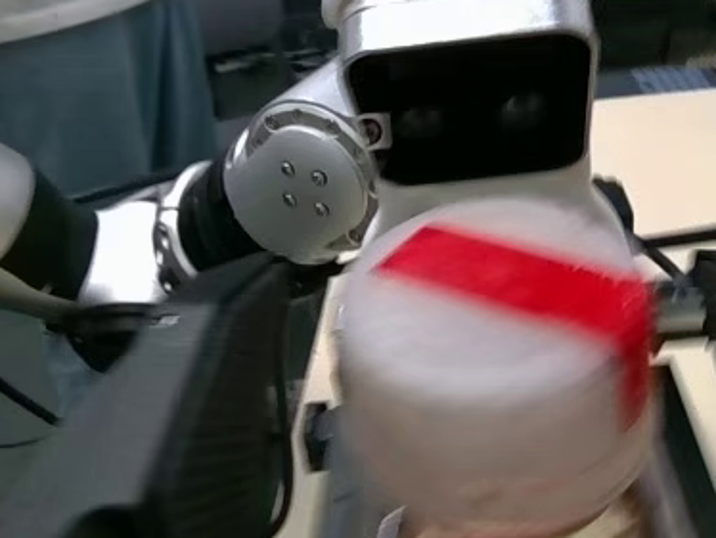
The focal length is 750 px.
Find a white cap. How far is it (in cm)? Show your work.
Position in the image: (494, 341)
Endpoints: (339, 377), (647, 361)
Size in pixels = √((647 − 339)² + (377 − 361)²) = 308 px
True size ≈ 3.6 cm
Depth = focal length × true size / size in pixels = 750 × 3.6 / 308 = 8.8 cm
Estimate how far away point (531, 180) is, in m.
0.138
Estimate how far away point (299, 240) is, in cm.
27.0
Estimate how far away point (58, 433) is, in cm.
6.7
